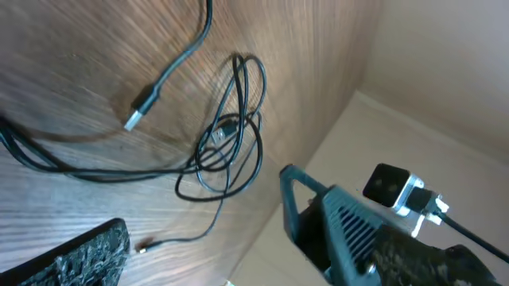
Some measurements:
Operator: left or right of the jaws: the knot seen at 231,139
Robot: left
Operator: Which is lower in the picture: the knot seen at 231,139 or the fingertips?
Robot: The fingertips
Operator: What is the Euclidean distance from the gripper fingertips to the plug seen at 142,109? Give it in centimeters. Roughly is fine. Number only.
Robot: 12
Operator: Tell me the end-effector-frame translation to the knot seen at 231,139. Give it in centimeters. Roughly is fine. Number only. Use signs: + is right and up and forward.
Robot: -3, -5, 20
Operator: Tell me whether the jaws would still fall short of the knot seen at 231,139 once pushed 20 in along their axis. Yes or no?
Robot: No
